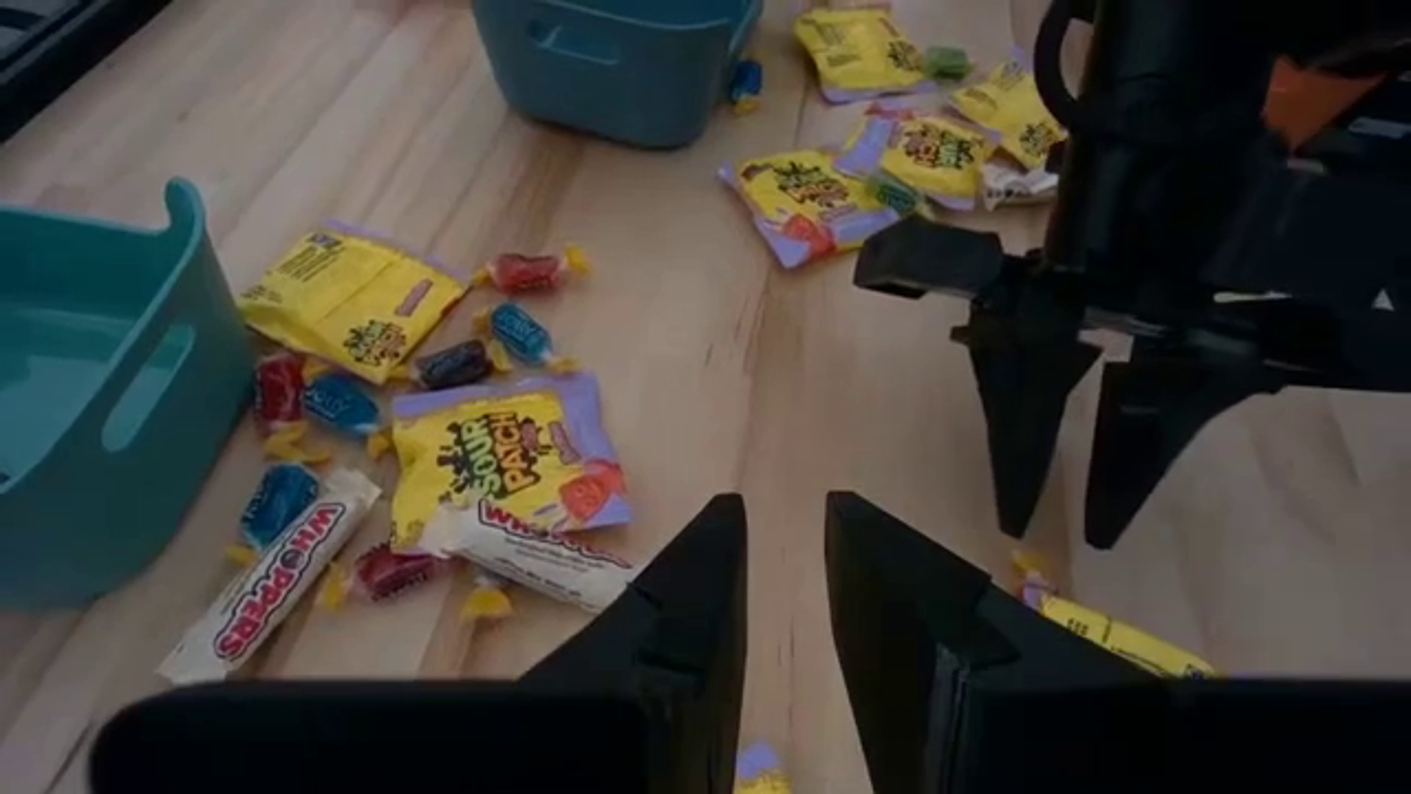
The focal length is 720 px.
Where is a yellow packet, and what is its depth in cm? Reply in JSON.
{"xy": [349, 301], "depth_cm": 30.7}
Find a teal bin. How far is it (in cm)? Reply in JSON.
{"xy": [124, 351], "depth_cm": 20.3}
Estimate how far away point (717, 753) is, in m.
0.07
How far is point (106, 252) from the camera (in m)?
0.27
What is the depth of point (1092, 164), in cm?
23.9
